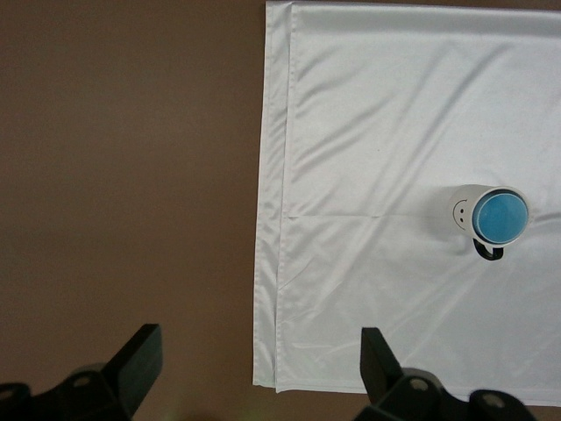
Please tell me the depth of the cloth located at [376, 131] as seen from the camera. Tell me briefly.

The range from the camera to the cloth located at [376, 131] is 57.5 cm.

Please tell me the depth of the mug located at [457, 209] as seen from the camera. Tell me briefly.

The range from the camera to the mug located at [457, 209] is 56.0 cm.

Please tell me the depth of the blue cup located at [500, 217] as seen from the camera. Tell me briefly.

The range from the camera to the blue cup located at [500, 217] is 51.2 cm.

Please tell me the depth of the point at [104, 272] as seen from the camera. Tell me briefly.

The range from the camera to the point at [104, 272] is 62.1 cm.

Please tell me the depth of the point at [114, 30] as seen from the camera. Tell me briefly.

The range from the camera to the point at [114, 30] is 55.1 cm.

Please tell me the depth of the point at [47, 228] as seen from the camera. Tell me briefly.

The range from the camera to the point at [47, 228] is 60.7 cm.

